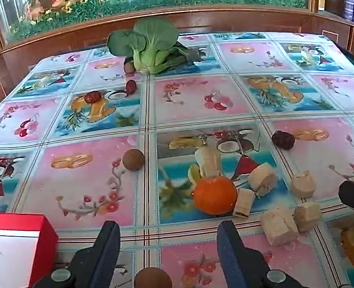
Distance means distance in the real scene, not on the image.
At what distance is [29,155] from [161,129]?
174 mm

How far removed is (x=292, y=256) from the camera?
0.551 feet

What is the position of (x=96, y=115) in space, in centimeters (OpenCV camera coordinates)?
(-11.4, -4.2, 34.8)

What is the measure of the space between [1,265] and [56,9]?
130.4 cm

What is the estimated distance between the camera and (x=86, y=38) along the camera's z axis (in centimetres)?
114.1

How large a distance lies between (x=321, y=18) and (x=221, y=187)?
4.721 feet

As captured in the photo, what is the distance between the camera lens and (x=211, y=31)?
121.3 centimetres

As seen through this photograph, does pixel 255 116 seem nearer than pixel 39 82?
Yes

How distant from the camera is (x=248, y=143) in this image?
10.87 inches

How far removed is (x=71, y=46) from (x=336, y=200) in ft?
4.251

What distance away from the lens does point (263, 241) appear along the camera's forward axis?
0.599 feet

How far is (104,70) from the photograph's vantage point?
0.486 m

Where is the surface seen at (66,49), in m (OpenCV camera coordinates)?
(-0.558, -0.492, 1.160)

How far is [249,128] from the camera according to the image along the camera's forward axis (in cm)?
29.7

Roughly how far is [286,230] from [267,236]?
18mm

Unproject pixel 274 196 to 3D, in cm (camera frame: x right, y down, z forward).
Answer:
(8.9, 4.6, 21.7)

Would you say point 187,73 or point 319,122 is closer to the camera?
point 319,122

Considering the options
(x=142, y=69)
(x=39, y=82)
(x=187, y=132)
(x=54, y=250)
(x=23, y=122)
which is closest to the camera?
(x=54, y=250)

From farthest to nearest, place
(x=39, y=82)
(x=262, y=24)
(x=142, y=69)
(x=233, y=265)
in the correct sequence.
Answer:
(x=262, y=24)
(x=39, y=82)
(x=142, y=69)
(x=233, y=265)

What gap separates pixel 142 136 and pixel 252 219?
0.160 m

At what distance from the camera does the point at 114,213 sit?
215 millimetres

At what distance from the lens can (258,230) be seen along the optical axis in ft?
0.627

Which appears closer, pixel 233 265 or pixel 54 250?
pixel 233 265
